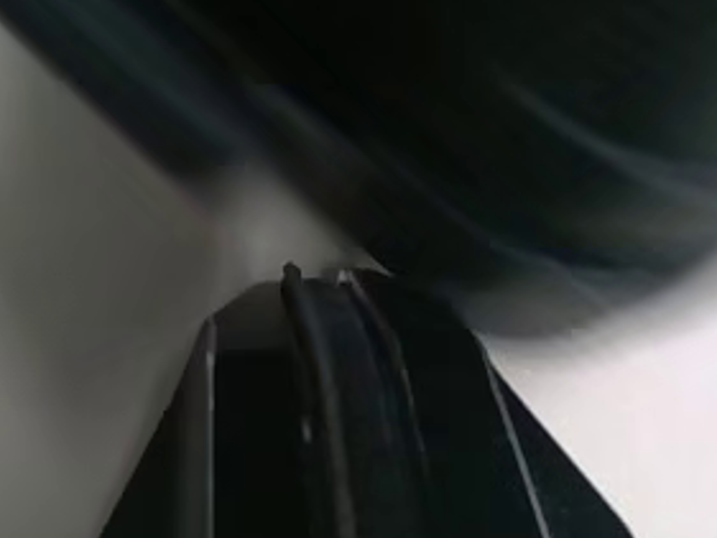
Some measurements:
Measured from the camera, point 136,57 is 7.6 centimetres away.
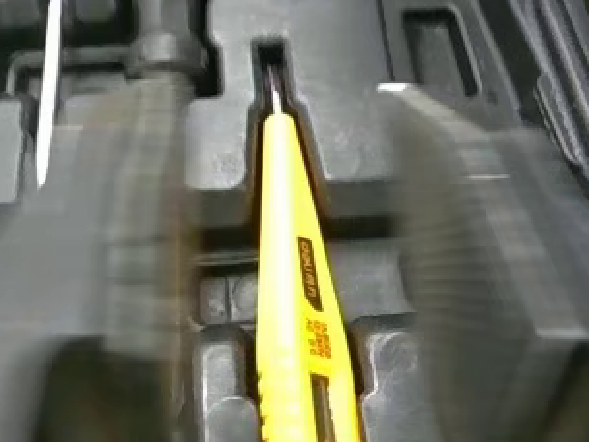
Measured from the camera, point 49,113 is 17.0 centimetres away.
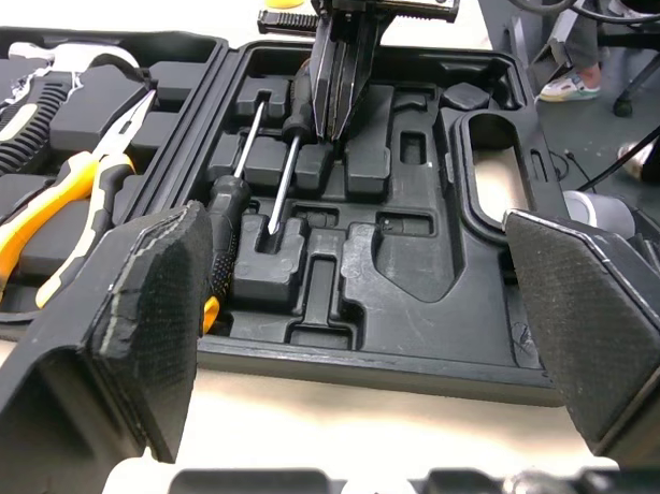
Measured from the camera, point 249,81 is 27.1 centimetres away.
